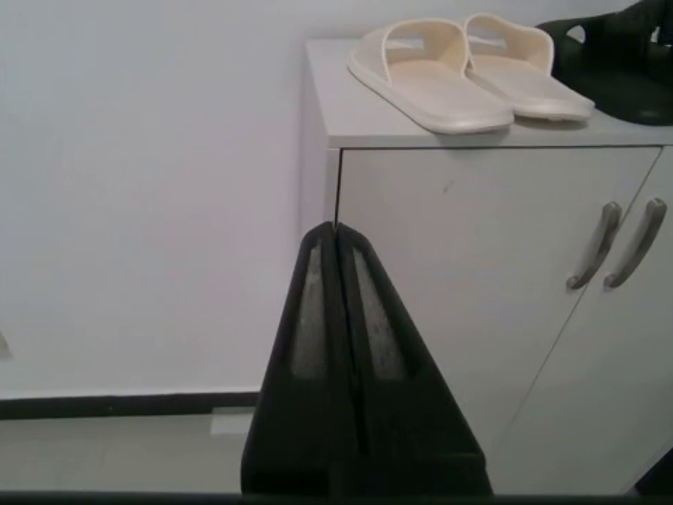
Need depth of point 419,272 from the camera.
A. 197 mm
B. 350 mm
B
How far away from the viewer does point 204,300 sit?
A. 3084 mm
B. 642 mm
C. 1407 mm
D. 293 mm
B
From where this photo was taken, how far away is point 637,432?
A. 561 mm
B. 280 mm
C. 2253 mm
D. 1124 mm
A
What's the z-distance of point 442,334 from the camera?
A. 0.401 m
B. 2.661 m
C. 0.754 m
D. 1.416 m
A
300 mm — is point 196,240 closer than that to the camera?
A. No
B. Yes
A
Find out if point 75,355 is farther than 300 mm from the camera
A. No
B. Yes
B
